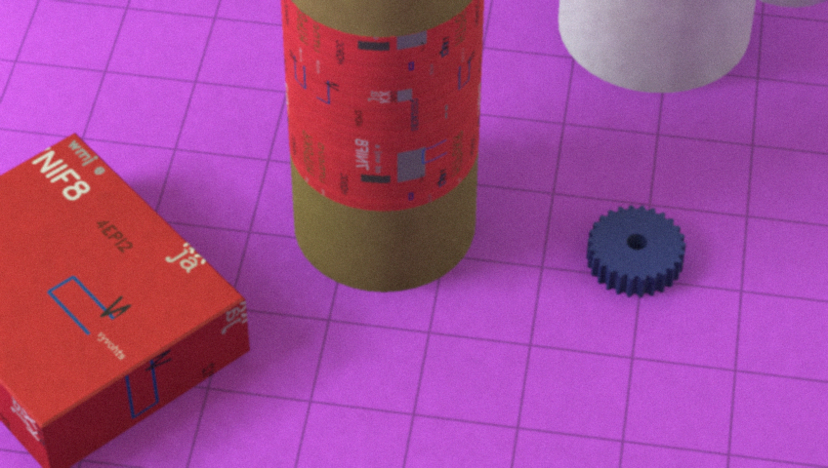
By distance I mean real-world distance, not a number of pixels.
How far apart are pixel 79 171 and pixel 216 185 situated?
0.173 ft

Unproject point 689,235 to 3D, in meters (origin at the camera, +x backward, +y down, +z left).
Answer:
(-0.736, 0.000, -0.091)

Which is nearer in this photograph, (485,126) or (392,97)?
(392,97)

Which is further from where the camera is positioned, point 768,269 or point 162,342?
point 768,269

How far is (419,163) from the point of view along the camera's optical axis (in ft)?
2.218

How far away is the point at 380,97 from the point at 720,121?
0.541 feet

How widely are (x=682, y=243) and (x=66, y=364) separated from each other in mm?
200

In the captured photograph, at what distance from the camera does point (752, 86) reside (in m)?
0.780

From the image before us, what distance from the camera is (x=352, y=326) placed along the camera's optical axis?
71.1 centimetres

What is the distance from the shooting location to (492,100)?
0.775 m

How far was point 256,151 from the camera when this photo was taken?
29.91 inches

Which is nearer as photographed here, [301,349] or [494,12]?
[301,349]

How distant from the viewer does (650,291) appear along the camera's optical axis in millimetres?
718

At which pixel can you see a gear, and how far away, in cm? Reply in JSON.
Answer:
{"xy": [636, 251], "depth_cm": 72.0}

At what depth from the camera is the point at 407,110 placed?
2.155 feet

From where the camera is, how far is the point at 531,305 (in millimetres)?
717

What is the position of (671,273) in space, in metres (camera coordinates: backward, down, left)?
(-0.717, 0.013, -0.082)

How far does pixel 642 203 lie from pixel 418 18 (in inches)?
5.78
